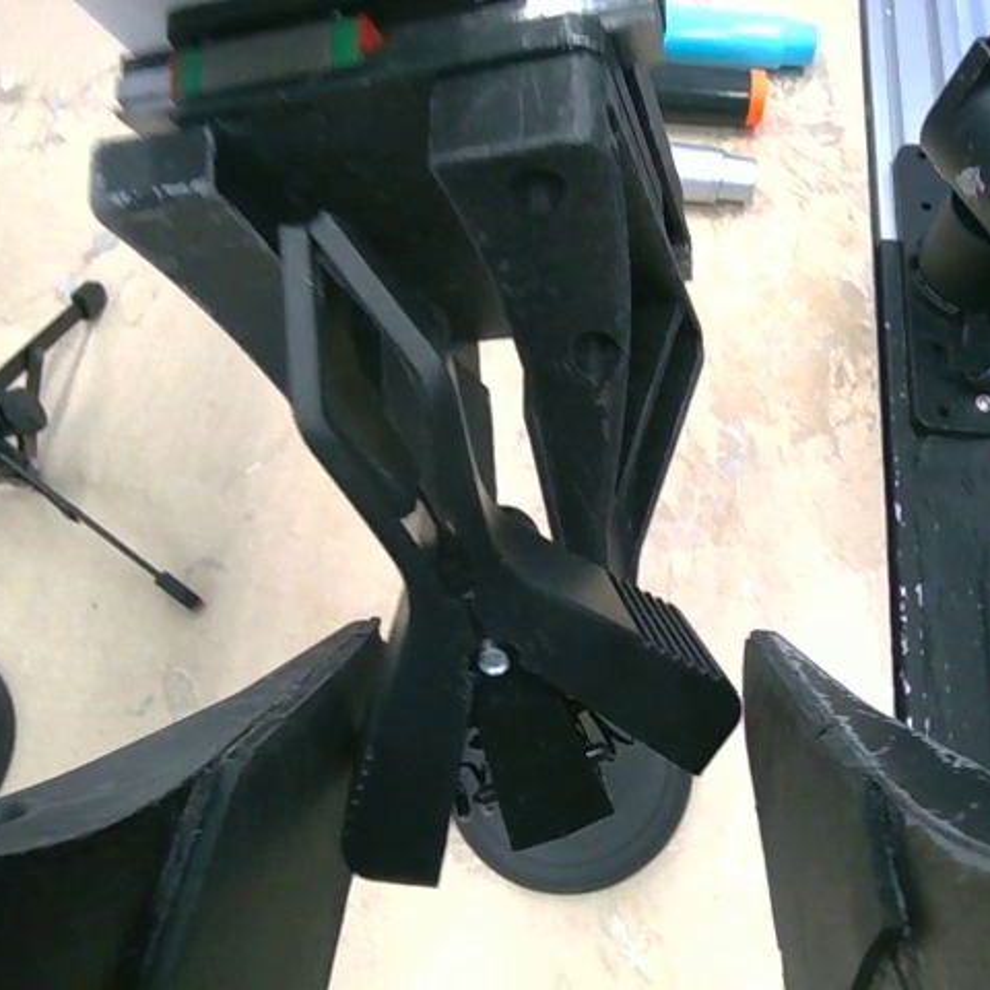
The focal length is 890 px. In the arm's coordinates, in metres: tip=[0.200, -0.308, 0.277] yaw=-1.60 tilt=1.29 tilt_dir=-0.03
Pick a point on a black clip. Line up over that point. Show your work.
Black clip: at (535, 640)
Where the gripper would land: (564, 648)
Gap right in the image ≈ -0.004 m
Gap up in the image ≈ -0.006 m
Image right, in the arm's axes = (cos(yaw), sin(yaw)) = (cos(-1.60), sin(-1.60)) = (-0.029, -1.000)
Image up, in the arm's axes = (-sin(yaw), cos(yaw)) = (1.000, -0.029)
Move = gap right * image right + gap up * image up = -0.004 * (-0.029, -1.000) + (-0.006) * (1.000, -0.029) = (-0.006, 0.004) m
New position = tip + move = (0.200, -0.308) + (-0.006, 0.004) = (0.194, -0.304) m
Distance to move = sqrt((-0.006)^2 + 0.004^2) = 0.007 m
Lined up already (within 0.02 m)? 0.007 < 0.02, so yes
